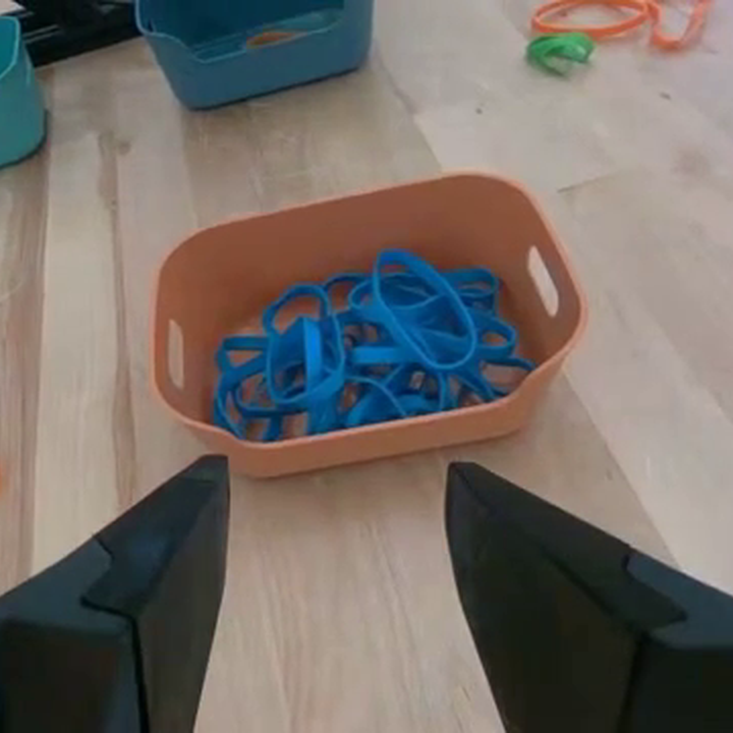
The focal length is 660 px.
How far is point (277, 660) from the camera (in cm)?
23.0
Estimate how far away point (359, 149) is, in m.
0.392
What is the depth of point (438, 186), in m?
0.274
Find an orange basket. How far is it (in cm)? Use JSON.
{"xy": [467, 220], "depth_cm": 28.3}
